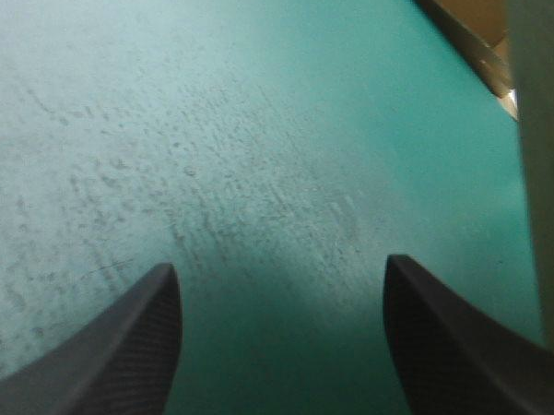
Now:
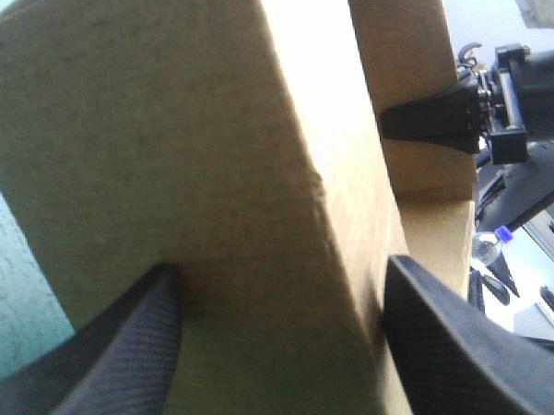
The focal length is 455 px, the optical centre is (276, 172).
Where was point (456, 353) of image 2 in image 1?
on the gripper
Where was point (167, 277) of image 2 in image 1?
on the gripper
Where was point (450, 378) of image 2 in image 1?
on the gripper
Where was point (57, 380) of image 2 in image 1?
on the gripper
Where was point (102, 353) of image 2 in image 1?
on the gripper
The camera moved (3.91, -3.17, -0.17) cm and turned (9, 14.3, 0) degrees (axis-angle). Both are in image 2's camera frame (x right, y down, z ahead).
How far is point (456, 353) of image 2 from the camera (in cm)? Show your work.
In image 1: it moves with the camera, so can't triangulate
Estimated depth ≈ 7.7 cm
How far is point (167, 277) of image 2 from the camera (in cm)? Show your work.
In image 1: it moves with the camera, so can't triangulate
Estimated depth ≈ 10.7 cm
